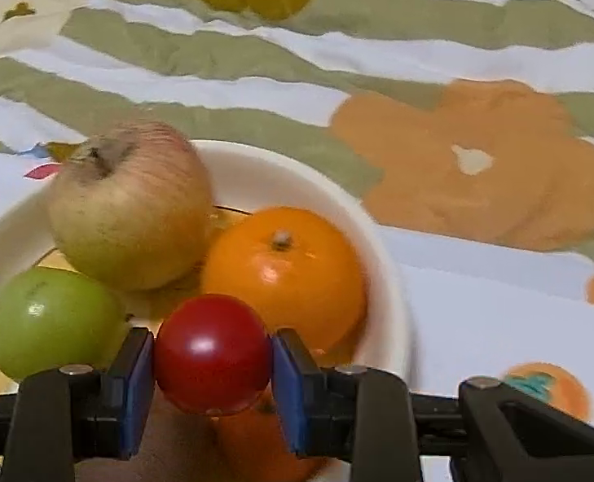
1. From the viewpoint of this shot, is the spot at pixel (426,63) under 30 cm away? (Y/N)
N
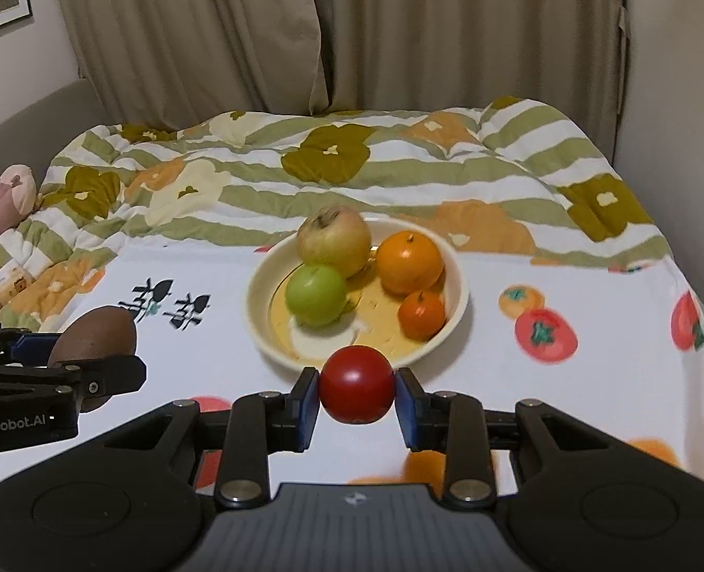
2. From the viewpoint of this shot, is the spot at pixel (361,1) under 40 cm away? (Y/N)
N
